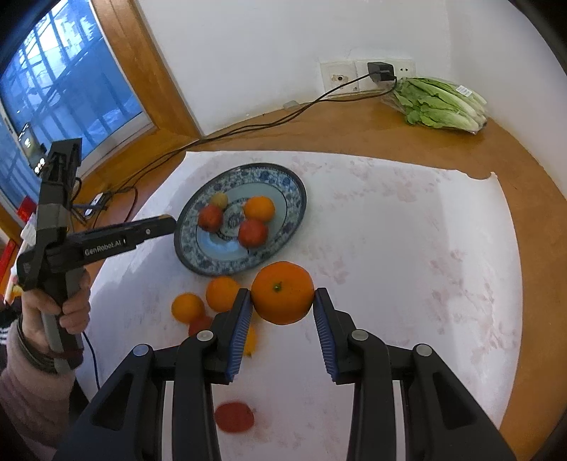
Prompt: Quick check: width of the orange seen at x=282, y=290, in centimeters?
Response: Probably around 3.3 cm.

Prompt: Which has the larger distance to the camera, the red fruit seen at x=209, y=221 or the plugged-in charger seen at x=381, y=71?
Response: The farther one is the plugged-in charger.

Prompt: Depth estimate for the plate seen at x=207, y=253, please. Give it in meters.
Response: The plate seen at x=207, y=253 sits about 0.249 m away.

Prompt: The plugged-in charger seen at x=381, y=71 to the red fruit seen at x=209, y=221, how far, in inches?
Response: 18.0 in

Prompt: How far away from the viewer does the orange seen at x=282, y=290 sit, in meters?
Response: About 0.109 m.

